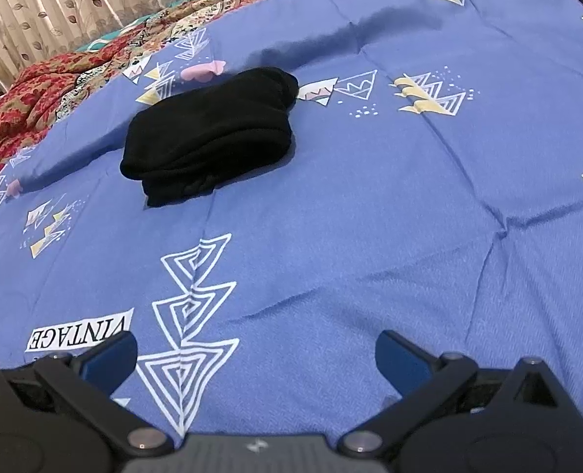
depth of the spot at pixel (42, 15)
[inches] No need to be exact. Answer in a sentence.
Relative to the camera, the spot at pixel (42, 15) sits at a depth of 41 inches.

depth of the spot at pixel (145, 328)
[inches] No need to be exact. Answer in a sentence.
Relative to the camera, the spot at pixel (145, 328) sits at a depth of 11 inches.

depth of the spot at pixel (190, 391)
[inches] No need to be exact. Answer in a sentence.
Relative to the camera, the spot at pixel (190, 391) sits at a depth of 9 inches.

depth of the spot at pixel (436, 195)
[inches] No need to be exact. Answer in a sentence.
Relative to the camera, the spot at pixel (436, 195) sits at a depth of 11 inches.

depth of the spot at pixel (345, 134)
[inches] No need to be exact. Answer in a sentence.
Relative to the camera, the spot at pixel (345, 134) sits at a depth of 15 inches.

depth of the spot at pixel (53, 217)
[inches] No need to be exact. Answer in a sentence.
Relative to the camera, the spot at pixel (53, 217) sits at a depth of 21 inches.

